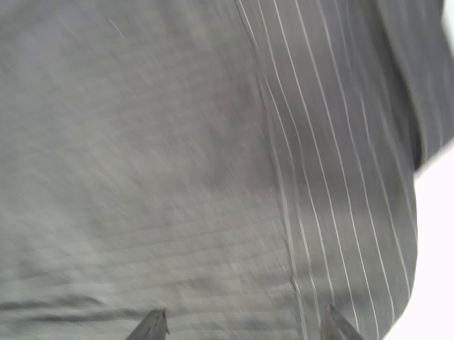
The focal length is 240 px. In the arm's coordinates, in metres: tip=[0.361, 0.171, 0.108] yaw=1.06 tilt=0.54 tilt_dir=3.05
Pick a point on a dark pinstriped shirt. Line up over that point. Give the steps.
Dark pinstriped shirt: pixel (124, 161)
Where the gripper would land: (267, 256)
Offset right in the image ≈ -0.124 m
Offset up in the image ≈ 0.072 m
Image right, in the arm's axes = (cos(yaw), sin(yaw)) = (cos(1.06), sin(1.06)) = (0.489, 0.872)
Image up, in the arm's axes = (-sin(yaw), cos(yaw)) = (-0.872, 0.489)
Move = offset right × image right + offset up × image up = -0.124 × (0.489, 0.872) + 0.072 × (-0.872, 0.489) = (-0.123, -0.073) m
Target = tip + move = (0.361, 0.171) + (-0.123, -0.073) = (0.238, 0.098) m
Distance to move = √((-0.123)² + (-0.073)²) = 0.143 m
Lined up already (within 0.02 m)? 0.143 ≥ 0.02, so no
